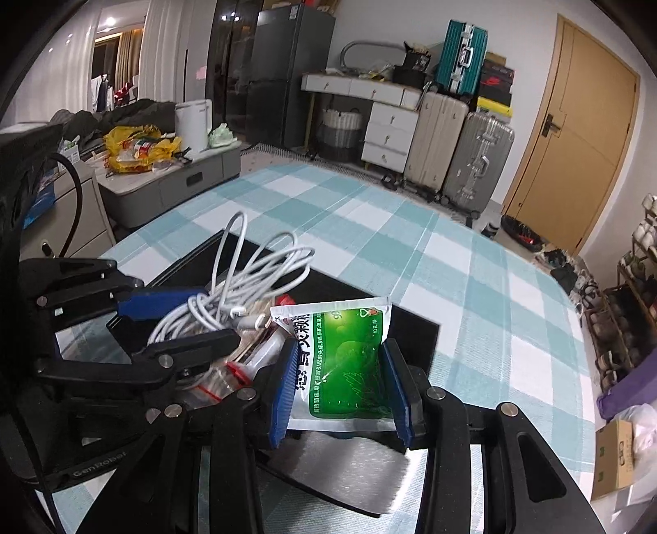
The spot at (493, 123) sits 1133mm from the camera.
Along the camera's viewing axis, the spot at (501, 272) is 349mm out.
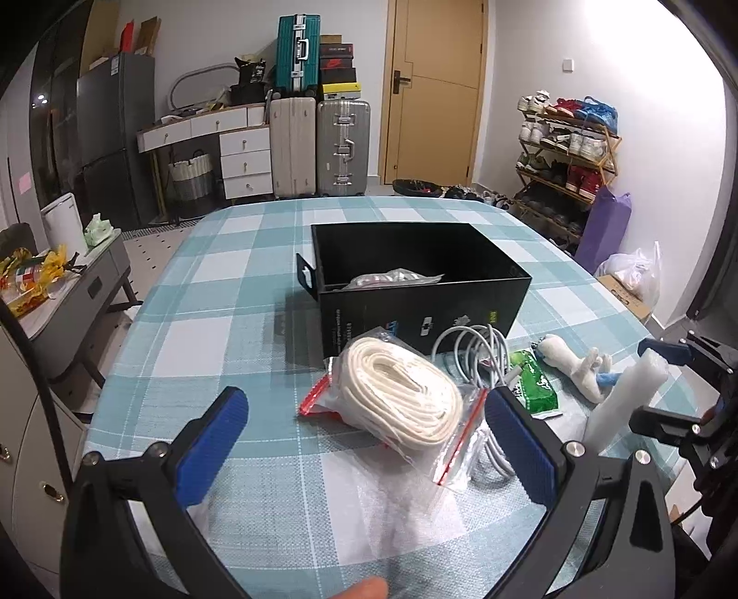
The spot at (179, 288) sits 297mm from the camera.
Along the camera's viewing axis, the spot at (392, 86) is 1796mm out.
